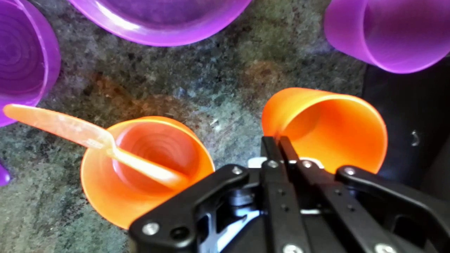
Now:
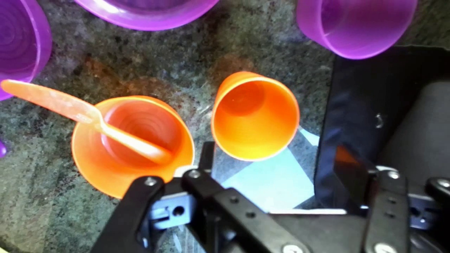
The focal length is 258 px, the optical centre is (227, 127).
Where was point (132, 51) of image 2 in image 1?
[146, 68]
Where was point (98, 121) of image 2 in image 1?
[110, 146]
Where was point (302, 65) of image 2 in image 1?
[329, 79]
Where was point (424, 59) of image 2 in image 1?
out of view
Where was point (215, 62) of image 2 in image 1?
[235, 78]
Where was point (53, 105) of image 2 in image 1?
[61, 130]
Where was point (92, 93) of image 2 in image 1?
[103, 114]
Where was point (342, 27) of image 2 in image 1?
[374, 37]
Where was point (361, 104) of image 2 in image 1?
[395, 120]
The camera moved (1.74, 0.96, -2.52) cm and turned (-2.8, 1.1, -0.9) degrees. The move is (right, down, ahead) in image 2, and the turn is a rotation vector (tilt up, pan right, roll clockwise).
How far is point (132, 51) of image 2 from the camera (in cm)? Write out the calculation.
Match in image 1: (146, 68)
Lens distortion: small
With the camera's turn undone = (146, 68) rotated by (2.8, -1.1, 0.9) degrees = (141, 53)
Parallax in x = 141 − 132 = 9 px, too small to triangulate
Estimated depth ≈ 26.9 cm
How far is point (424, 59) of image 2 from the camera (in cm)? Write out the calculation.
Match in image 1: out of view, so can't triangulate
Estimated depth ≈ 28.4 cm
